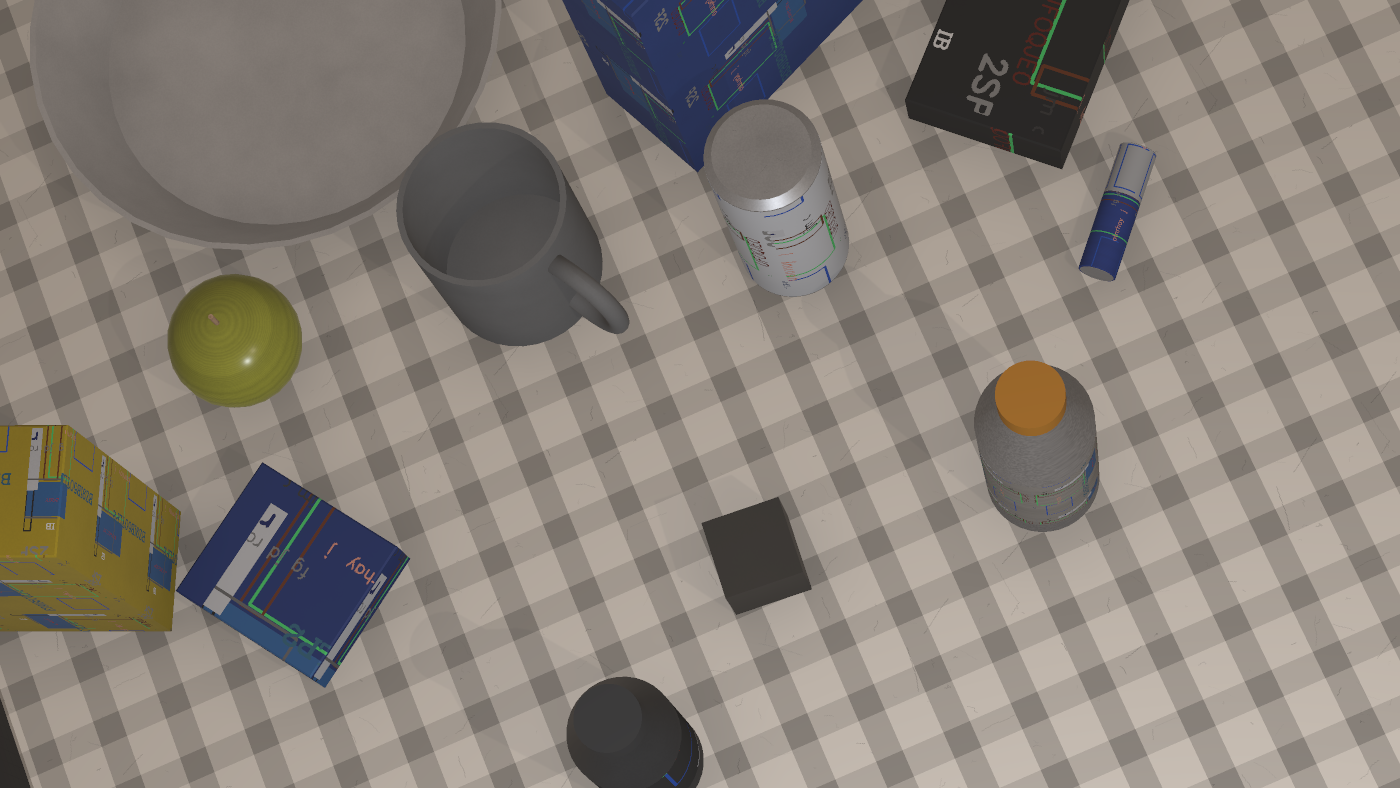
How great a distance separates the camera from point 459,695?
1455 millimetres

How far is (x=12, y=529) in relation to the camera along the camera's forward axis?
133.4cm

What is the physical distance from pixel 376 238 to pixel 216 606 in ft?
0.664

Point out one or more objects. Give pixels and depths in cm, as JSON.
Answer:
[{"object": "block", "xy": [756, 556], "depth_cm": 141.4}, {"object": "can", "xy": [777, 197], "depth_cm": 135.7}]

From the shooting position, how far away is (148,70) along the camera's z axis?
1563 millimetres

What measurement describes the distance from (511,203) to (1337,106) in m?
0.403

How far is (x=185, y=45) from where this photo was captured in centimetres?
156.4

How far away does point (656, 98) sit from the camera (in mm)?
1432

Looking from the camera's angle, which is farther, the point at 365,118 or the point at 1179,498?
the point at 365,118

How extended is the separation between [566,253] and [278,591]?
21.1cm

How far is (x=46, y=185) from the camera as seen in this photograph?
155.8cm

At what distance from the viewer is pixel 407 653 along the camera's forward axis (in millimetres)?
1464

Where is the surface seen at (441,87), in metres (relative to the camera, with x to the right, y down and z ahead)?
(-0.129, -0.153, 1.537)

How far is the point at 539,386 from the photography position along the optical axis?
1.491 meters

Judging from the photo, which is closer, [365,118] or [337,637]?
[337,637]

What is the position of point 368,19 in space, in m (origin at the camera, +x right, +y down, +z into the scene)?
(-0.167, -0.189, 1.553)

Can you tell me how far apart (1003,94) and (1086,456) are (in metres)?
0.211
